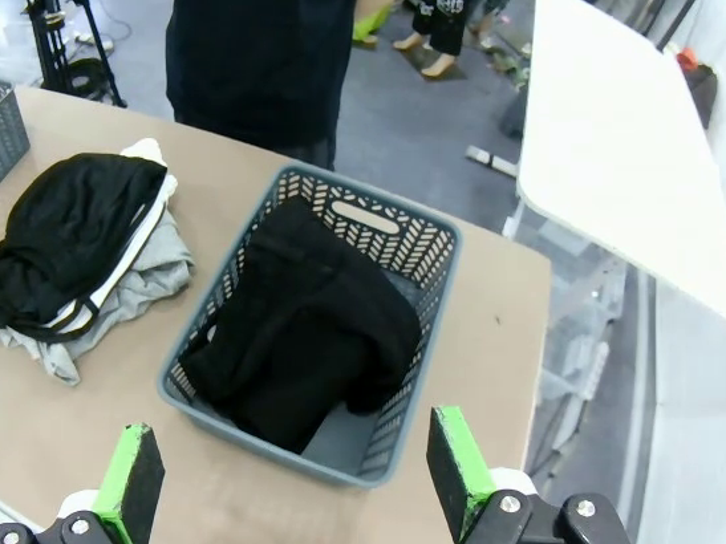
Toward the grey garment located at <158, 275>, the basket located at <356, 450> must move in the image in this vertical direction: up.
Horizontal move in the image needed to bring the basket located at <356, 450> to the grey garment located at <158, 275>: left.
In camera directions, the black garment located at <317, 332> must be moved to the grey garment located at <158, 275> by 190 millimeters to the left, 60 millimeters up and 124 millimeters forward.
